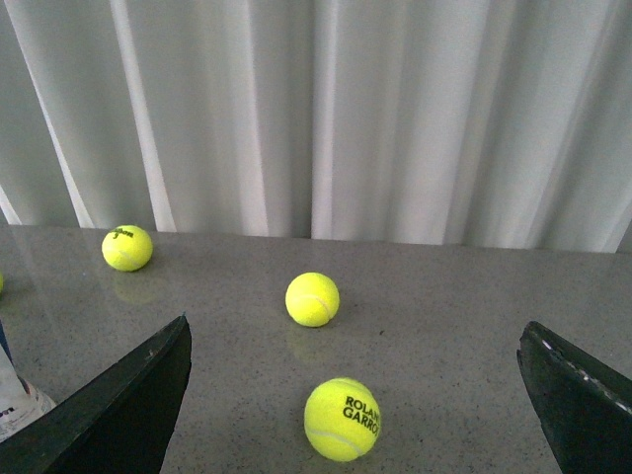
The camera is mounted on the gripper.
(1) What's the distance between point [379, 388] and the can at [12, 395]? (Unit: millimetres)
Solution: Around 331 millimeters, point to point.
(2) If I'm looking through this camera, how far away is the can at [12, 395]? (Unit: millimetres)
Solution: 311 millimeters from the camera.
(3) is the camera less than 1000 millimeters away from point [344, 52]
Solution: yes
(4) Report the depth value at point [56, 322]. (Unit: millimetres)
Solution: 499 millimeters, roughly.
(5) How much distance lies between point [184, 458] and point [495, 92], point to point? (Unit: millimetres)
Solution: Best guess: 617 millimeters.
